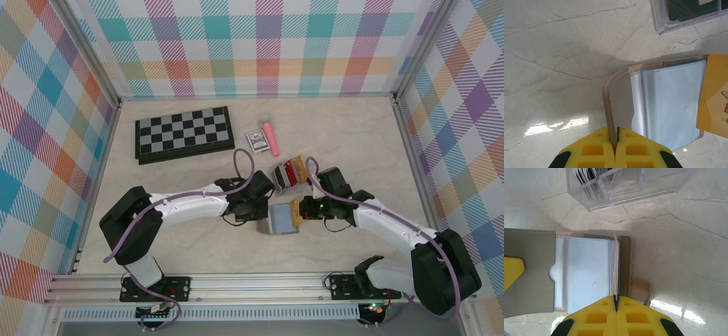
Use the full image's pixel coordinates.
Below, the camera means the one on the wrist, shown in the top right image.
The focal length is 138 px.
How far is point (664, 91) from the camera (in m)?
0.13
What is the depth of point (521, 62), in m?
0.10
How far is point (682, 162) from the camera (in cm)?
17.6
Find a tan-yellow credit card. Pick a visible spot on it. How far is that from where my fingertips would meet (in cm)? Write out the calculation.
Where the fingertips would meet: at (615, 136), depth ≈ 9.3 cm
Tan-yellow credit card: at (713, 97), depth ≈ 14.0 cm
Ahead = object depth - fingertip depth = 14.0 - 9.3 = 4.7 cm
Right of the fingertips ≈ 10.2 cm
Down from the fingertips ≈ -2.1 cm
Total distance = sqrt(ahead^2 + right^2 + down^2) = sqrt(4.7^2 + 10.2^2 + (-2.1)^2) = 11.4 cm
